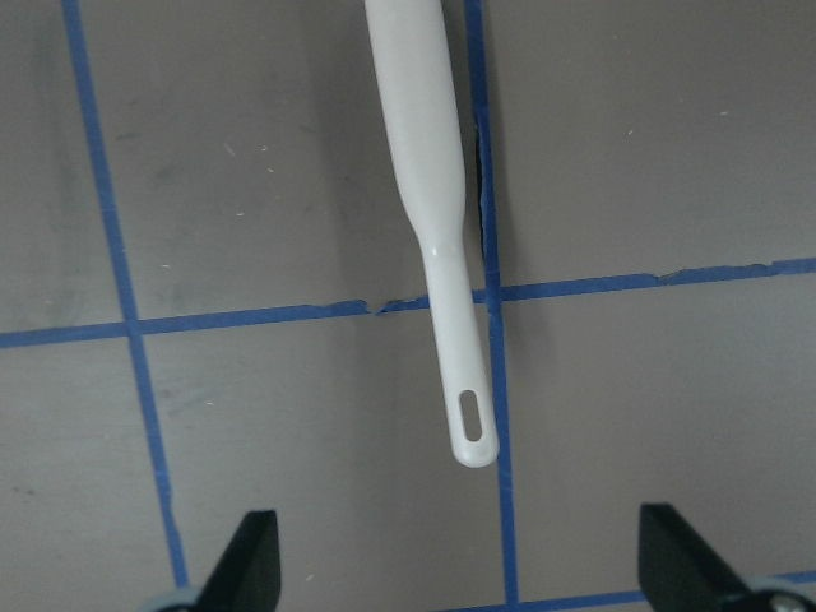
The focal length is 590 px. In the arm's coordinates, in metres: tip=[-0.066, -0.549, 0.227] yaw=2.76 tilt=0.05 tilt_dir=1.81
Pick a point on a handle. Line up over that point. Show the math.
Handle: pixel (457, 344)
Where the gripper would land: (420, 343)
Offset right in the image ≈ 0.018 m
Offset up in the image ≈ 0.015 m
Image right, in the arm's axes = (cos(yaw), sin(yaw)) = (cos(2.76), sin(2.76)) = (-0.928, 0.372)
Image up, in the arm's axes = (-sin(yaw), cos(yaw)) = (-0.372, -0.928)
Move = offset right × image right + offset up × image up = 0.018 × (-0.928, 0.372) + 0.015 × (-0.372, -0.928) = (-0.022, -0.007) m
Goal = tip + move = (-0.066, -0.549) + (-0.022, -0.007) = (-0.088, -0.556) m
Length of the move = √((-0.022)² + (-0.007)²) = 0.023 m
Already lined up (within 0.02 m)? 0.023 ≥ 0.02, so no
